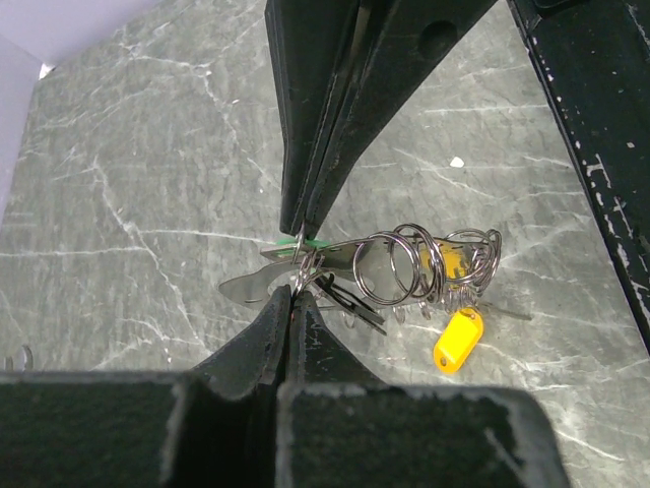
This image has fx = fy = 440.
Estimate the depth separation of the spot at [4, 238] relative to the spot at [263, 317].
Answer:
19.6 in
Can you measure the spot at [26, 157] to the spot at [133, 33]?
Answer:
10.0 in
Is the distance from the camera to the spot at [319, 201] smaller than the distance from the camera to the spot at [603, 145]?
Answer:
yes
